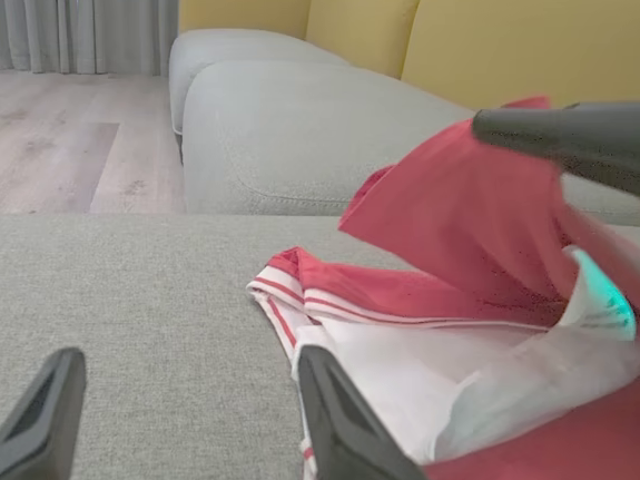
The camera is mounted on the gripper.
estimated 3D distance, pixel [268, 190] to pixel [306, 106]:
34.9 centimetres.
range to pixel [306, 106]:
95.8 centimetres.
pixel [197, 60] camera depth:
178.4 centimetres.
